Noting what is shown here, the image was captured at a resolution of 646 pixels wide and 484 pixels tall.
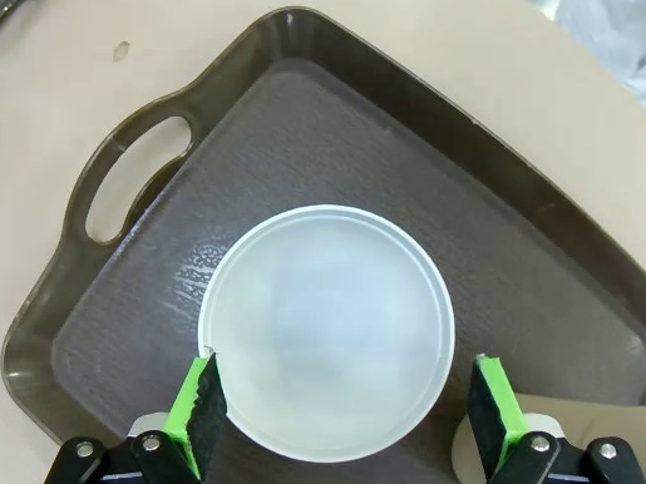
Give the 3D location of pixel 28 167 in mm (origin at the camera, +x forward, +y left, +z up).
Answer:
(244, 187, 46)

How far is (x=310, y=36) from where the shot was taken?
25.6 centimetres

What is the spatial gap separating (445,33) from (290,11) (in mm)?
114

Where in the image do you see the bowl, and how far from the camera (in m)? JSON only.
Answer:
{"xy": [329, 326], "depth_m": 0.204}

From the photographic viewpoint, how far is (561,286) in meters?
0.264

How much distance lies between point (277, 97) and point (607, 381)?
28.6 cm

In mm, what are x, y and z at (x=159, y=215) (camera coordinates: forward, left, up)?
(246, 92, 15)

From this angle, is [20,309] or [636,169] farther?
[636,169]

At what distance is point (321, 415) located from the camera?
0.637ft

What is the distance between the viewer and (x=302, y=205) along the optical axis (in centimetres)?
25.4

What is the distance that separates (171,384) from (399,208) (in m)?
0.162

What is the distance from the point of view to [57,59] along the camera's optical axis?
0.841 feet

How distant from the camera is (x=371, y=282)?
7.99 inches

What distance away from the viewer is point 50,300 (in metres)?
0.219

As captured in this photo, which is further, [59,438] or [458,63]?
[458,63]

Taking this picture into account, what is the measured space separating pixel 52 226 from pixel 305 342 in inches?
6.63

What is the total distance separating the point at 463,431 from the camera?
0.773ft
